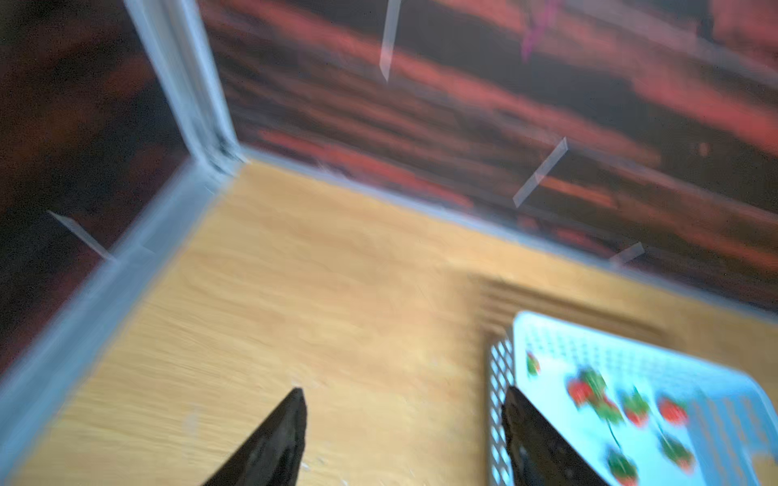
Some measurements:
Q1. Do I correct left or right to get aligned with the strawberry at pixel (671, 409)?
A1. Right.

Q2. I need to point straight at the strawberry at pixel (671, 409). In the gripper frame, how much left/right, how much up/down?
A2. Right: 34.8 cm, down: 23.9 cm.

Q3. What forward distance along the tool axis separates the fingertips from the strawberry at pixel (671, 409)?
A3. 15.3 cm.

